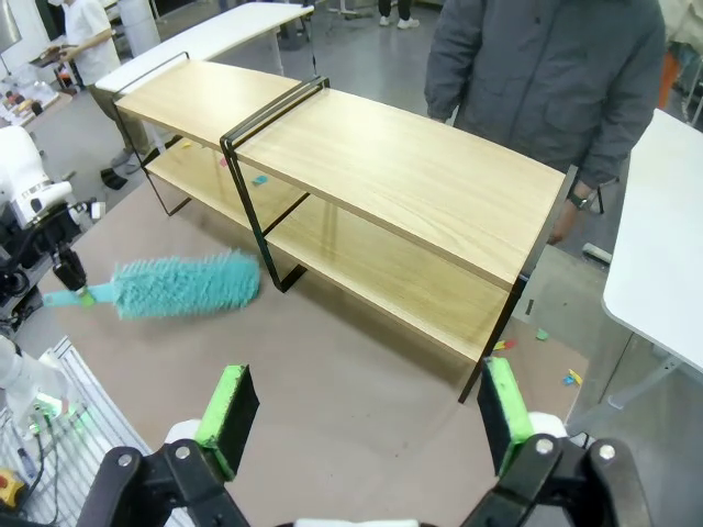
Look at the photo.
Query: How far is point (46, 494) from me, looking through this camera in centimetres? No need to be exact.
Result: 63
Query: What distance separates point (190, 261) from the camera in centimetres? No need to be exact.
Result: 69
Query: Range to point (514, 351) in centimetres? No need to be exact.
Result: 66
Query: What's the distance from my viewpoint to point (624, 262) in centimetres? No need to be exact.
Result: 76
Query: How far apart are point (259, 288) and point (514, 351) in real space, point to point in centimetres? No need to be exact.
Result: 51
